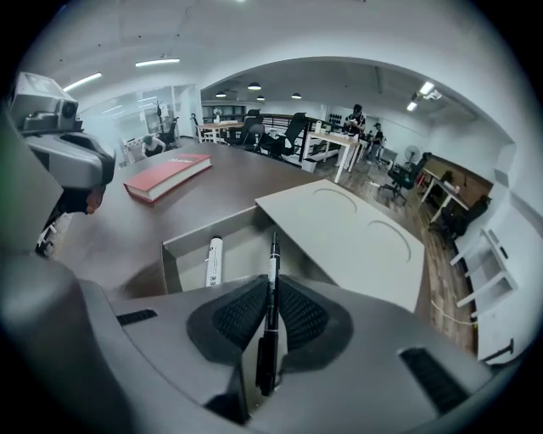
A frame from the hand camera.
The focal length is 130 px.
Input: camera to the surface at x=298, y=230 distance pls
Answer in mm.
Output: 150 mm
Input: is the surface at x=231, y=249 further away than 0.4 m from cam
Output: nope
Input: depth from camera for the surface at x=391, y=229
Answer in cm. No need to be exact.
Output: 16 cm
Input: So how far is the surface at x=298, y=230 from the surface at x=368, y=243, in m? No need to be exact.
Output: 0.09 m
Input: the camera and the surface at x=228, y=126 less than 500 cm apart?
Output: yep
